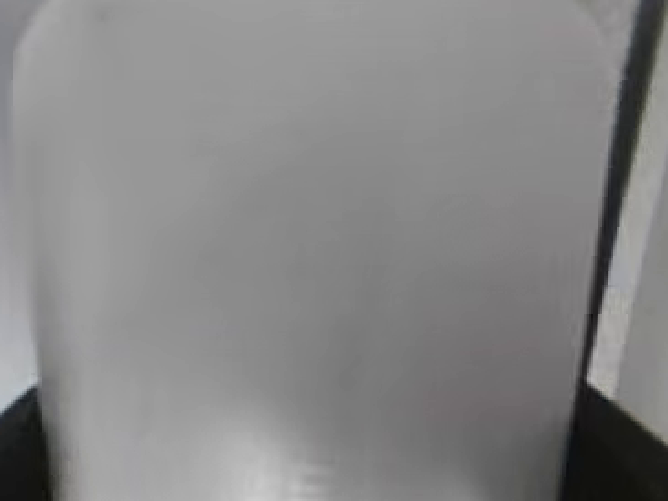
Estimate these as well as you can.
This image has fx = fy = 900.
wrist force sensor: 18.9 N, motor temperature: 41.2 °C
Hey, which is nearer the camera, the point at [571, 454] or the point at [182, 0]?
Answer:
the point at [182, 0]
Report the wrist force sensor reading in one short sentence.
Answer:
The wrist force sensor reads 18.9 N.
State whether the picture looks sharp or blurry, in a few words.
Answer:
Blurry
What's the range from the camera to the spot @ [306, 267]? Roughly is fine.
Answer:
9 cm
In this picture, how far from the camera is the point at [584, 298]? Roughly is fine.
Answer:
10 cm
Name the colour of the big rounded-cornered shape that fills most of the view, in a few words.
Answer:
Grey
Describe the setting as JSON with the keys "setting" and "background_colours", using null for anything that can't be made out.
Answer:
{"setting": null, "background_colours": ["light grey", "black"]}
